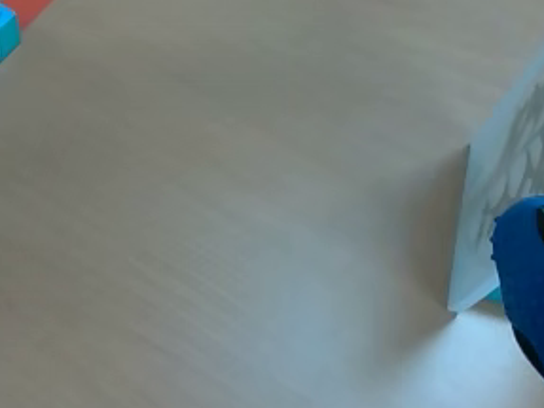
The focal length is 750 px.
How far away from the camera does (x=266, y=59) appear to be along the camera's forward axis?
37.2 cm

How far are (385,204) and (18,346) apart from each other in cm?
17.2

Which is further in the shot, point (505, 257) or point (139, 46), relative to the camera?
point (139, 46)

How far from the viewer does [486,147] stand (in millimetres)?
338

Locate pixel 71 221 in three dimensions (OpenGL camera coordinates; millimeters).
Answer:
(-86, -7, -318)

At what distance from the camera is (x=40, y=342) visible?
0.29 meters

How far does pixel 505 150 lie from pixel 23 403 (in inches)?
8.50

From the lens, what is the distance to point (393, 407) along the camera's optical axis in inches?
11.93

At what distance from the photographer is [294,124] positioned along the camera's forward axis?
357mm

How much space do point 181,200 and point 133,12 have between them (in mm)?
108

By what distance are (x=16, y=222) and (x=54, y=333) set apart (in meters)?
0.05

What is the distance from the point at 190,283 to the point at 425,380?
10.6 cm

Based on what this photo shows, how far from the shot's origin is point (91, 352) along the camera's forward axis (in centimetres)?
29.5

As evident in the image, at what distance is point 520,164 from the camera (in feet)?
0.92

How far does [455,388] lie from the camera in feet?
1.02

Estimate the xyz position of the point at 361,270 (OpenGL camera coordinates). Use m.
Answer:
(0.039, -0.029, -0.328)

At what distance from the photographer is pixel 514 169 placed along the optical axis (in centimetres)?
28.5

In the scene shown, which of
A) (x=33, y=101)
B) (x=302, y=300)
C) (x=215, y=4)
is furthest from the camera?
(x=215, y=4)

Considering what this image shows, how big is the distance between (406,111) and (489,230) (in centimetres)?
9.6

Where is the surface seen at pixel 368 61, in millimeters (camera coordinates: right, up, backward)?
(49, 73, -381)

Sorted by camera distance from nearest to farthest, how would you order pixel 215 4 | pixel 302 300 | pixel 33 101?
pixel 302 300 < pixel 33 101 < pixel 215 4

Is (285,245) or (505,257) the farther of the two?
(285,245)

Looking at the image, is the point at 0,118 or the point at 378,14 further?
the point at 378,14
